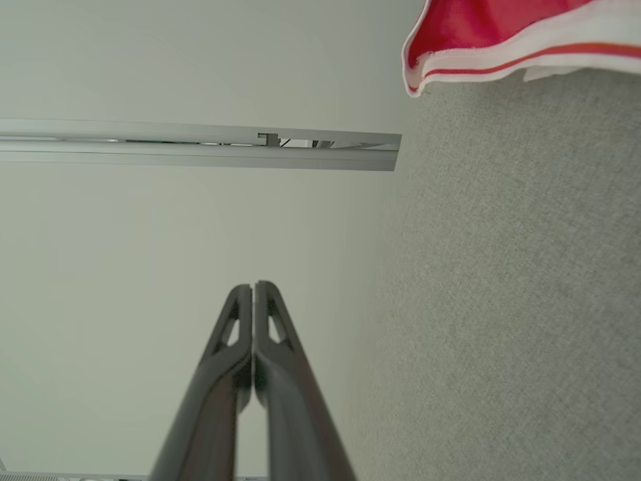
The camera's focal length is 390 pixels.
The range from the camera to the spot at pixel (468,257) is 25.4 cm.
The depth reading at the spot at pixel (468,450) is 24.7 cm.
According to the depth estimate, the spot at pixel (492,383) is 22.8 cm from the camera.
